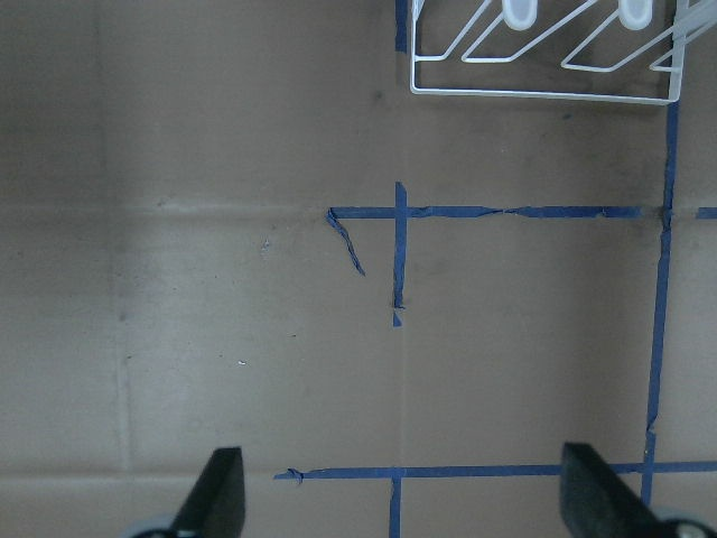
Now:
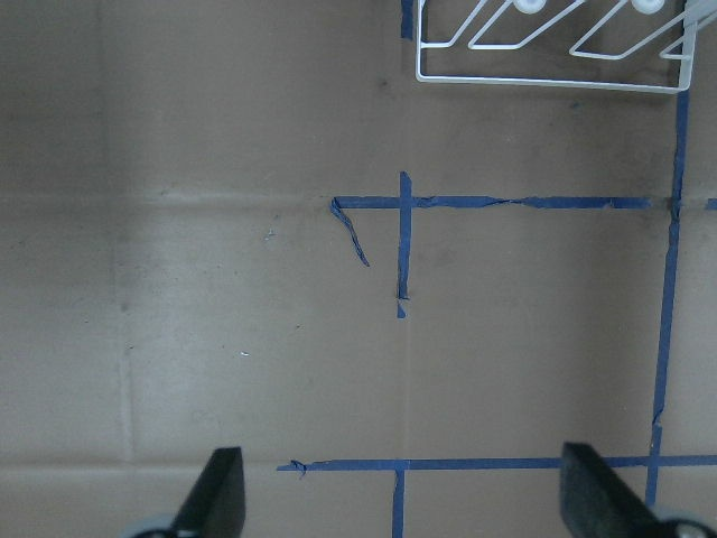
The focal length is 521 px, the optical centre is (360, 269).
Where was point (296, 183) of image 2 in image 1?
[292, 193]
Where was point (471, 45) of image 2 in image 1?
[464, 58]
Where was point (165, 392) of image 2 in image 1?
[162, 402]
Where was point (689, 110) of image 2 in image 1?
[679, 121]
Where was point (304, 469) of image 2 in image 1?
[301, 477]
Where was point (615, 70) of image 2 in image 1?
[606, 82]
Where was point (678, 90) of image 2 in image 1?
[668, 101]
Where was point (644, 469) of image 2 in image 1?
[638, 475]
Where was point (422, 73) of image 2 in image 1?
[417, 85]
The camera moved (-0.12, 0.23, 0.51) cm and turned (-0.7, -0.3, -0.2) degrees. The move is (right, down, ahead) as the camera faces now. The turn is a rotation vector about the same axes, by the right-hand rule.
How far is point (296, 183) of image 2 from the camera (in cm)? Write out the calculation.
Match in image 1: (292, 193)
Lens distortion: small
Corrected for the turn = (292, 193) rotated by (0.7, 0.3, 0.2) degrees = (295, 186)
Shift in y = 186 − 183 = 3 px, too small to triangulate
Estimated depth ≈ 44.7 cm
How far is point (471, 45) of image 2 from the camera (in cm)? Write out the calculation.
Match in image 1: (464, 58)
Lens distortion: small
Corrected for the turn = (464, 58) rotated by (0.7, 0.3, 0.2) degrees = (468, 51)
Shift in y = 51 − 45 = 6 px, too small to triangulate
Estimated depth ≈ 42.5 cm
